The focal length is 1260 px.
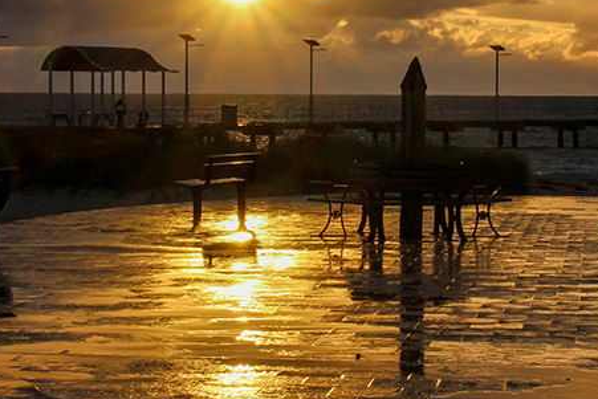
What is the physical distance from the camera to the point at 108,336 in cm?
793

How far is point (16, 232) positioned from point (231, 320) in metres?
7.43

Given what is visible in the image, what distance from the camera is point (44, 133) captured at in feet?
129

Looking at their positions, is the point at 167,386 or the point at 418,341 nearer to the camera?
the point at 167,386

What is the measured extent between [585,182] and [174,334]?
2194 cm

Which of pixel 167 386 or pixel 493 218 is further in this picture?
pixel 493 218

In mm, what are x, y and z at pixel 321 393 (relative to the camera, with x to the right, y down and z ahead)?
(111, 953, 6216)

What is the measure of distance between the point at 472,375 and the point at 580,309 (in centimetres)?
258

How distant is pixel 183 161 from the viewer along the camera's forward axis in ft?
93.1

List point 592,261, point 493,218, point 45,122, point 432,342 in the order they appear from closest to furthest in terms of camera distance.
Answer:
point 432,342 → point 592,261 → point 493,218 → point 45,122

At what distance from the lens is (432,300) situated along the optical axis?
373 inches

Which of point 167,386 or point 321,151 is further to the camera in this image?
point 321,151

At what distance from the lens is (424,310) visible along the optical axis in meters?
8.97

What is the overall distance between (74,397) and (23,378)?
1.93ft

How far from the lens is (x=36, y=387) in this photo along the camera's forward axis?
642 centimetres

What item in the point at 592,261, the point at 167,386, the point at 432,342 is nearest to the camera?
the point at 167,386

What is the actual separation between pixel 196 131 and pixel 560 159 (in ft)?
85.5

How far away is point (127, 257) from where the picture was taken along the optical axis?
12.5 meters

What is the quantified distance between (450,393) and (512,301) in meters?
3.30

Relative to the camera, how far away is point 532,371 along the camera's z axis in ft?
22.1

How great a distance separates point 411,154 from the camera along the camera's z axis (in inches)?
573

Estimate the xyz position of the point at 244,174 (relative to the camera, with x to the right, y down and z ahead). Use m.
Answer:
(-0.73, -0.34, 17.01)

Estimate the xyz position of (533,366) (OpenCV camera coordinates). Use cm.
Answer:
(129, 92, 690)
